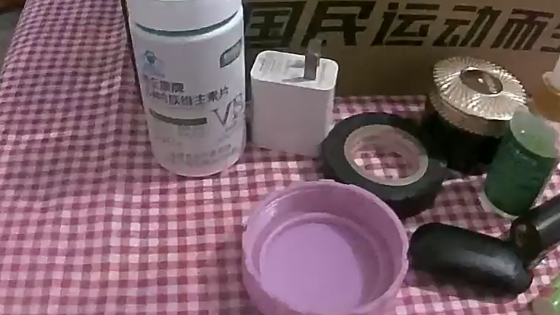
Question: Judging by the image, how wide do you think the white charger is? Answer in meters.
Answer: about 0.041 metres

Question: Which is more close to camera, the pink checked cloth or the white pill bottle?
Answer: the white pill bottle

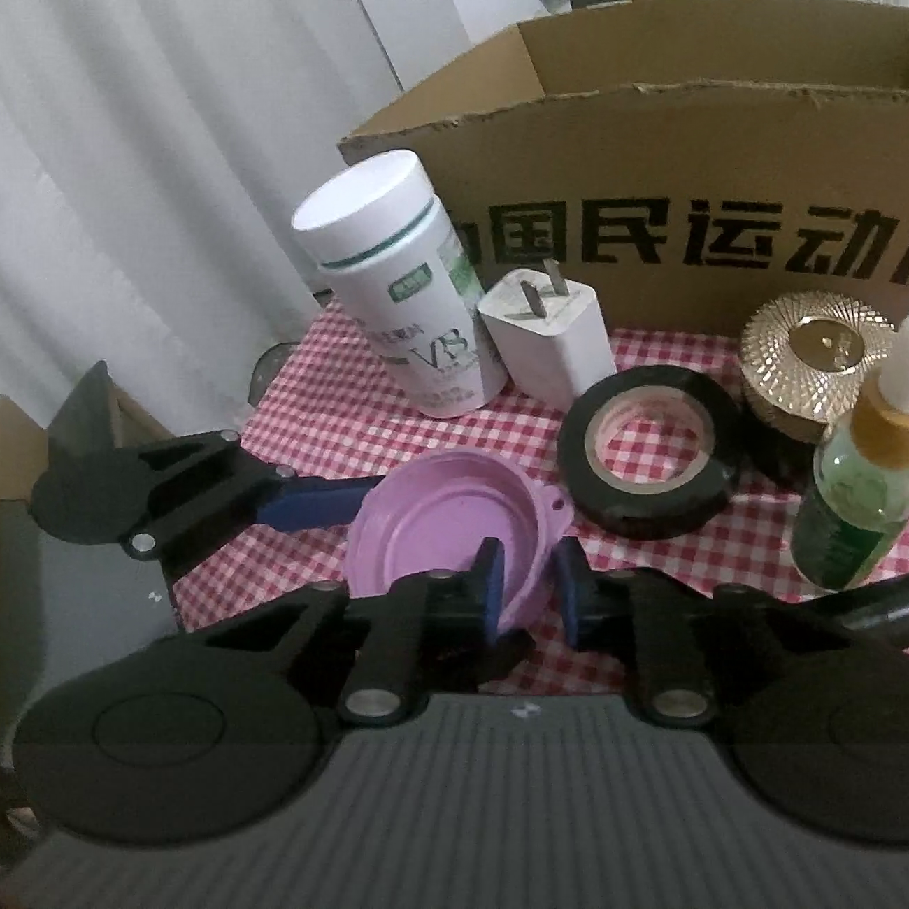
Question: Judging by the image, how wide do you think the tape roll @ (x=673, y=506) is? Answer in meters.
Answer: about 0.067 metres

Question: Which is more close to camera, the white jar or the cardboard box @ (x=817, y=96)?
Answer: the cardboard box

